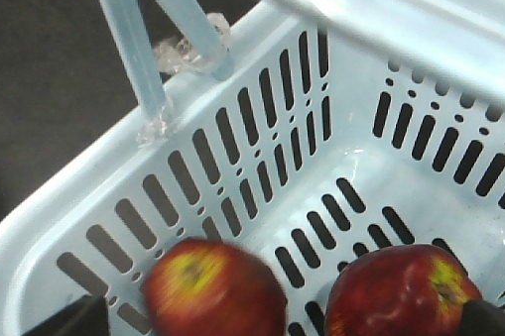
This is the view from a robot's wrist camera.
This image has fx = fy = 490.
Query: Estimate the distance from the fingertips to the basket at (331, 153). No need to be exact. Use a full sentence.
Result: Right now, the basket at (331, 153) is 26 cm from the gripper tips.
